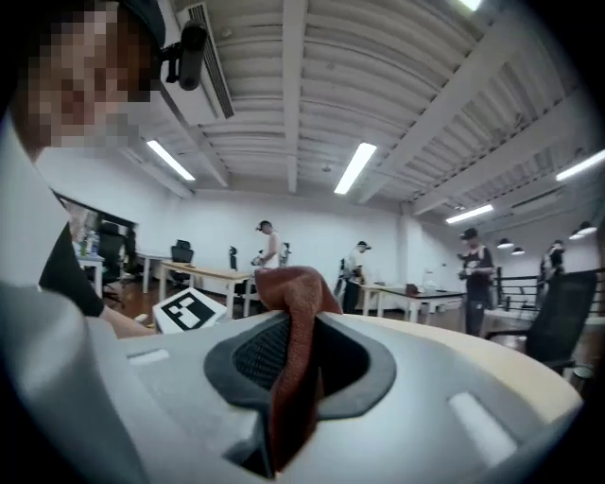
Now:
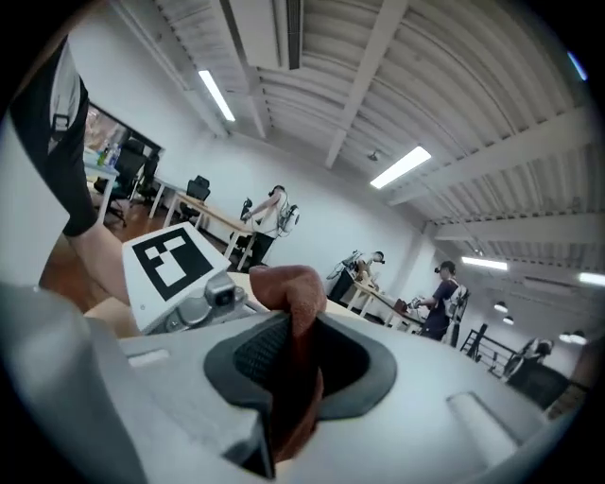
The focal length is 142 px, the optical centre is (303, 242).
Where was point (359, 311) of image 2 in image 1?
[376, 311]
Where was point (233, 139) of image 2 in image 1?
[199, 196]
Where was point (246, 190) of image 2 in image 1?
[227, 239]
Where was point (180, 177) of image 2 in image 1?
[160, 246]
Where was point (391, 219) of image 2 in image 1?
[368, 215]
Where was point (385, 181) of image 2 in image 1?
[347, 185]
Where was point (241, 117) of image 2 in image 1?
[199, 174]
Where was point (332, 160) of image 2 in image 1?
[293, 185]
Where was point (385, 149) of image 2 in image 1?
[334, 158]
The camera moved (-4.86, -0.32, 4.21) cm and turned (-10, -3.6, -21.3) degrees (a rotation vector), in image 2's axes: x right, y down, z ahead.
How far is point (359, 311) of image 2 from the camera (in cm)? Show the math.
In image 1: (376, 311)
Lens distortion: too large to triangulate
Depth ~ 317.9 cm
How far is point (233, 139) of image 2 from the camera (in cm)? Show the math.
In image 1: (199, 196)
Lens distortion: too large to triangulate
Depth ~ 313.2 cm
